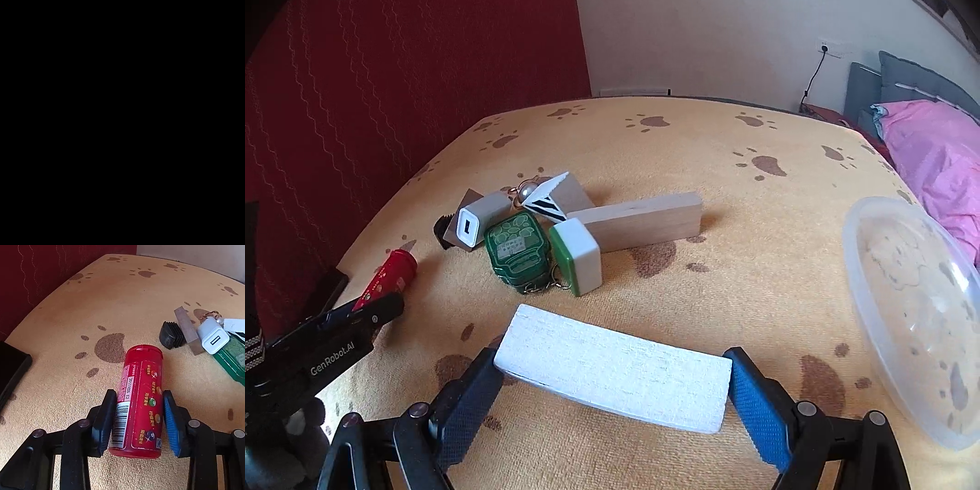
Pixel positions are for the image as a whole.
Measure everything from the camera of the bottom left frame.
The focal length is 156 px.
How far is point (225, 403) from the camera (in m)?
0.135
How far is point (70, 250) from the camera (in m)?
0.271
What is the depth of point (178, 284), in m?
0.296
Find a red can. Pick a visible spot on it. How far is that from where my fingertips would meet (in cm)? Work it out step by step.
Where the fingertips would meet: at (137, 394), depth ≈ 13.1 cm
Red can: at (141, 401), depth ≈ 10.0 cm
Ahead = object depth − fingertip depth = 10.0 − 13.1 = -3.1 cm
Right of the fingertips ≈ 0.3 cm
Down from the fingertips ≈ -0.3 cm
Total distance = √(ahead² + right² + down²) = √((-3.1)² + 0.3² + (-0.3)²) = 3.1 cm
